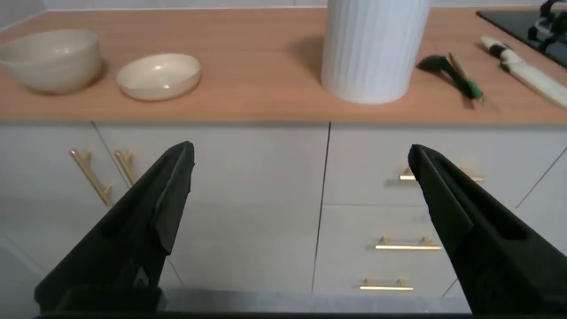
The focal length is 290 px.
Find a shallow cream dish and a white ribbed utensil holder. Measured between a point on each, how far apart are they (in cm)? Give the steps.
Shallow cream dish: at (159, 75), depth ~ 50.2 cm
White ribbed utensil holder: at (374, 44), depth ~ 36.8 cm
Difference in the image plane ~ 33.2 cm
Depth difference = 50.2 - 36.8 = 13.4 cm
Straight-line distance = sqrt(difference in the image plane**2 + depth difference**2) = sqrt(33.2**2 + 13.4**2) = 35.8 cm
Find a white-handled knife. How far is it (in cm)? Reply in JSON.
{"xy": [523, 67], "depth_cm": 49.6}
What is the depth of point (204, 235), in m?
0.711
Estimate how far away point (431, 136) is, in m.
0.452
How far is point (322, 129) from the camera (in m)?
0.446
